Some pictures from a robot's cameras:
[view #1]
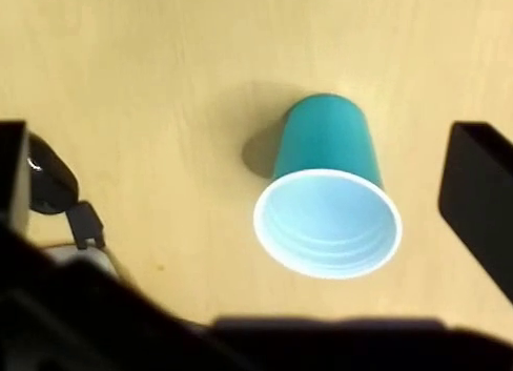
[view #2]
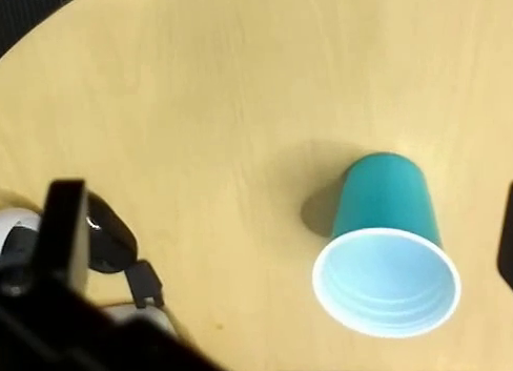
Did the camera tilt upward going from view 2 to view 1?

no

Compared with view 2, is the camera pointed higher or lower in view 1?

lower

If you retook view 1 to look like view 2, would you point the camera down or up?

up

